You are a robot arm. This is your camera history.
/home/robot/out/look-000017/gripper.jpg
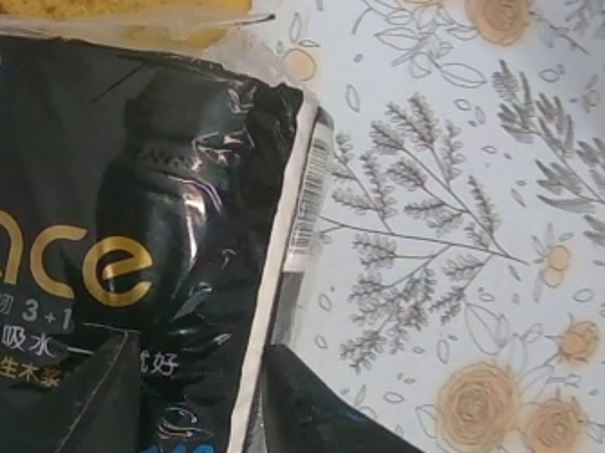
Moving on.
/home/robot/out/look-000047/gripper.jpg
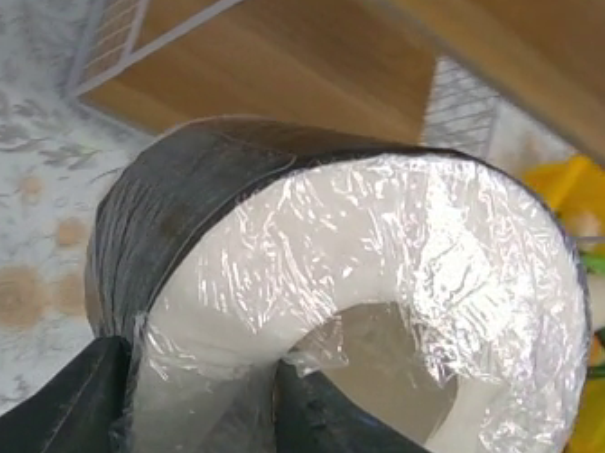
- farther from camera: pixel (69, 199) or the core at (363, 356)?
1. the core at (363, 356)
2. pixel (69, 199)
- 2. pixel (69, 199)
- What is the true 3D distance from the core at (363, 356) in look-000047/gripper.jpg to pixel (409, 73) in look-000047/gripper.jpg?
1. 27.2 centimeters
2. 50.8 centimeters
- 2. 50.8 centimeters
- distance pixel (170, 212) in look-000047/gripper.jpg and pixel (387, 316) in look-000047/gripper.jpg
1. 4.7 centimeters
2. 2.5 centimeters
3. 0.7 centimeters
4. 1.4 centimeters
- 1. 4.7 centimeters
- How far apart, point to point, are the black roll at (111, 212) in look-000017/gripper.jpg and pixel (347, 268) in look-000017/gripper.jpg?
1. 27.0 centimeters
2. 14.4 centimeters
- 2. 14.4 centimeters
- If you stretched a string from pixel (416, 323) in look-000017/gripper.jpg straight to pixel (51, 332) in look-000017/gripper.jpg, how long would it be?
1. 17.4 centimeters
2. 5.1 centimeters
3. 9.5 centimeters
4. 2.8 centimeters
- 1. 17.4 centimeters
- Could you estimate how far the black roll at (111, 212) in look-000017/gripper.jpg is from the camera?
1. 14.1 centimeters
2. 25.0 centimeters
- 1. 14.1 centimeters
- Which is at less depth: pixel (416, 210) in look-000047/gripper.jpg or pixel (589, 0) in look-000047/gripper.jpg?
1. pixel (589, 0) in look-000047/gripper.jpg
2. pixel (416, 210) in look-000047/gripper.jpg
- 2. pixel (416, 210) in look-000047/gripper.jpg
